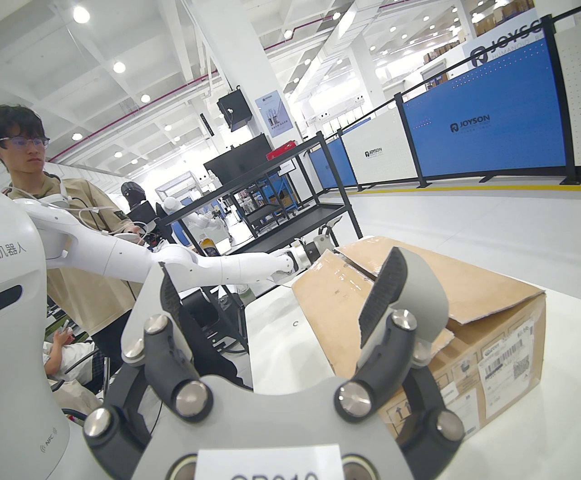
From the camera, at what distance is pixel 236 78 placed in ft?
10.690

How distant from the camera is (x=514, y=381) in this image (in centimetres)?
22.9

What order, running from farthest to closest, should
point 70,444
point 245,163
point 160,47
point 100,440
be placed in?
point 160,47 → point 245,163 → point 70,444 → point 100,440

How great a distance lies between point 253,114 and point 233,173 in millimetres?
1374

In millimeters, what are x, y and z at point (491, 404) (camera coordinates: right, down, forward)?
(239, 187, 232)

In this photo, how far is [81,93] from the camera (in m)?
3.856

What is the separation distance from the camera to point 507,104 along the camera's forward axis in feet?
5.213

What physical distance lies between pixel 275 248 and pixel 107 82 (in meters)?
5.537

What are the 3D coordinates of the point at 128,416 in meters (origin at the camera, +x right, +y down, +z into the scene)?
(-0.049, 0.056, 0.067)

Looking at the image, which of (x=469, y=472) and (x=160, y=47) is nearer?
(x=469, y=472)

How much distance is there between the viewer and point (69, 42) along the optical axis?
3.060 m

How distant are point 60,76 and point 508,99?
20.486 ft

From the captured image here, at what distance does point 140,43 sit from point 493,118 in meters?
5.497

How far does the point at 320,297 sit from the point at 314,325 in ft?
0.195

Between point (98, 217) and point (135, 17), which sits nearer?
point (98, 217)

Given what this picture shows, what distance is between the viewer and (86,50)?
10.837 feet

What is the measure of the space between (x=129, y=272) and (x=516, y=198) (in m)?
2.569

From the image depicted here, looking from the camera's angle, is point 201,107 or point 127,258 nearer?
point 127,258

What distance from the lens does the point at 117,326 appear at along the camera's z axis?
76.3 centimetres

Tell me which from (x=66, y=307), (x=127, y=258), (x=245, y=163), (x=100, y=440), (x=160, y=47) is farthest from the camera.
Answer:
(x=160, y=47)

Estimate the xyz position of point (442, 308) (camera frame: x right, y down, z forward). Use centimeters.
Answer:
(5.9, 2.5, 8.0)

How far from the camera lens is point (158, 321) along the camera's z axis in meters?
0.081

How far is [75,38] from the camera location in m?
3.032
